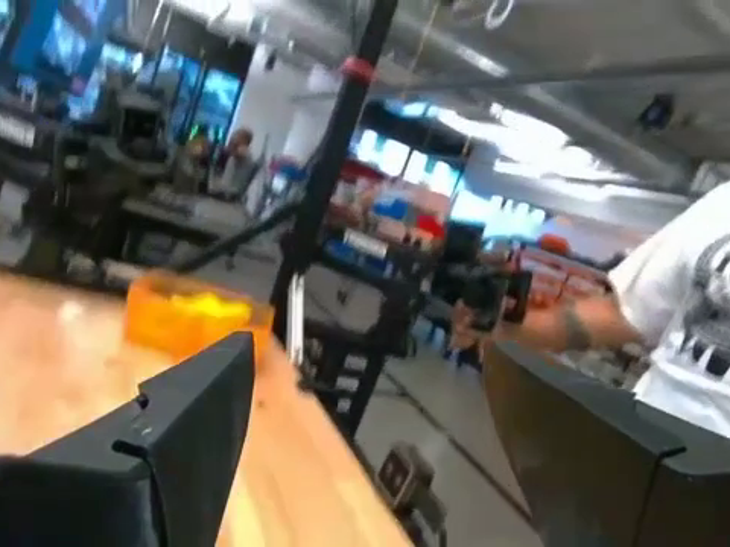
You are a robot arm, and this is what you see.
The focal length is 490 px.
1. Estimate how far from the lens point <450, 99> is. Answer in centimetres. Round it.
496
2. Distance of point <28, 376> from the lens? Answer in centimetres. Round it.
44
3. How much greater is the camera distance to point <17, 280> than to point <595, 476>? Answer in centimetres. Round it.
57
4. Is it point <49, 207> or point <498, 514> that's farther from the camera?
point <498, 514>
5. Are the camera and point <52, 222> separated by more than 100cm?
no
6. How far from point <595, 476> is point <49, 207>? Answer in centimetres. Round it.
76
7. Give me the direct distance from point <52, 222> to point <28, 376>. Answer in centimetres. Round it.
30
